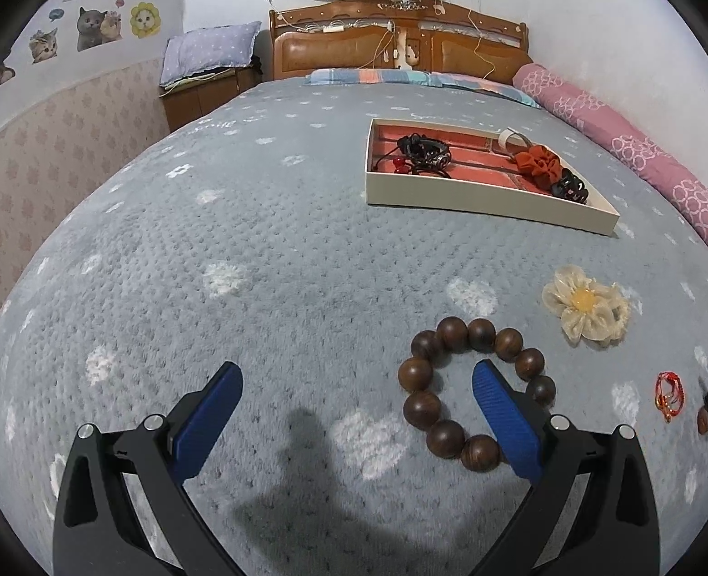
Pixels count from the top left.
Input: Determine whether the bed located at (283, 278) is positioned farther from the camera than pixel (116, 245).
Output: No.
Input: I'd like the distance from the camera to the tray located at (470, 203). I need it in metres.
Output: 0.255
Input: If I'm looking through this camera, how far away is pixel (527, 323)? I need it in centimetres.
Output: 17.1
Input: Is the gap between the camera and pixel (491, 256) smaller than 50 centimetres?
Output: Yes.
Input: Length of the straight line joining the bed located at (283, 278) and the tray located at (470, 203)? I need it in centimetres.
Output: 19.1
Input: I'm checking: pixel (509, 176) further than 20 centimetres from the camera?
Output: Yes.
